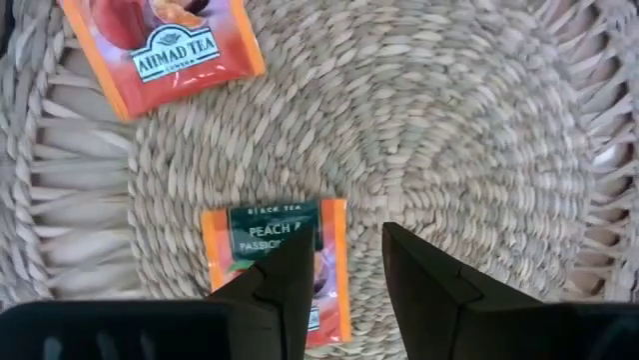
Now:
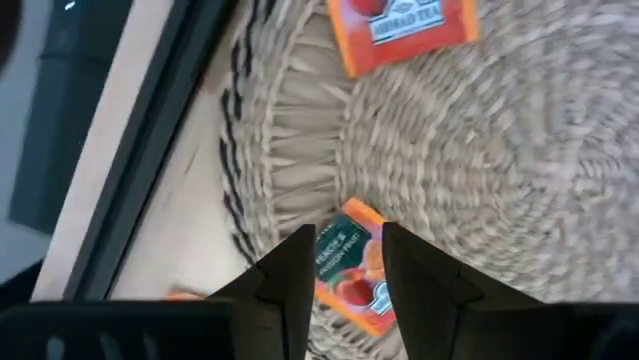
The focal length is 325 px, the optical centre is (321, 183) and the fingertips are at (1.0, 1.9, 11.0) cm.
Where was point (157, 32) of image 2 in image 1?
out of view
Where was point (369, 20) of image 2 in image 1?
[131, 54]
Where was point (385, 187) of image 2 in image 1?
[196, 245]
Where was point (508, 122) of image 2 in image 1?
[323, 157]
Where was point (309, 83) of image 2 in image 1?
[75, 131]
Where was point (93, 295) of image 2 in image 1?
out of view
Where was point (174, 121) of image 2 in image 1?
out of view
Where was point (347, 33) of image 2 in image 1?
[109, 70]
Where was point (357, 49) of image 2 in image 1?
[125, 88]
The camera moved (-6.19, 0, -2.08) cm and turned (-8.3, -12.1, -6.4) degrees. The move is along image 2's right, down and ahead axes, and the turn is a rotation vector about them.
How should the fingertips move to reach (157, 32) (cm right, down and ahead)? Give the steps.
In image 1: out of view, so can't triangulate
Depth by eye ≈ 15.5 cm
Right of the camera = (x - centre x) · depth / focal length = (157 - 321) · 15.5 / 325 = -7.8 cm
Down from the camera = (y - centre y) · depth / focal length = (32 - 183) · 15.5 / 325 = -7.2 cm
Offset = (right, down, depth) - fingertips = (-7.8, -7.2, 15.5) - (1.0, 1.9, 11.0) = (-8.8, -9.1, 4.5) cm
Between the fingers? no
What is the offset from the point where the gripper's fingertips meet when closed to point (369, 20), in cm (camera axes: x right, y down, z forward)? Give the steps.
In image 1: (131, 54)
Lens distortion: small
Without the rotation = (131, 54) rotated by (8.3, 12.1, 6.4) degrees = (221, -6)
Disparity in x = 221 - 369 = -148 px
Pixels from centre = 221 - 321 = -100 px
Depth = (focal length · move right - pixels from centre · move ahead) / disparity = (325 · (-6.19) - (-100) · (-2.08)) / (-148) = (-2011.75 - 208) / (-148) = -2219.75 / (-148) = 15.0 cm
Right of the camera = (x - centre x) · depth / focal length = (369 - 321) · 15.0 / 325 = 2.2 cm
Down from the camera = (y - centre y) · depth / focal length = (20 - 183) · 15.0 / 325 = -7.5 cm
Offset = (right, down, depth) - fingertips = (2.2, -7.5, 15.0) - (1.0, 1.9, 11.0) = (1.2, -9.4, 4.0) cm
Between the fingers? no
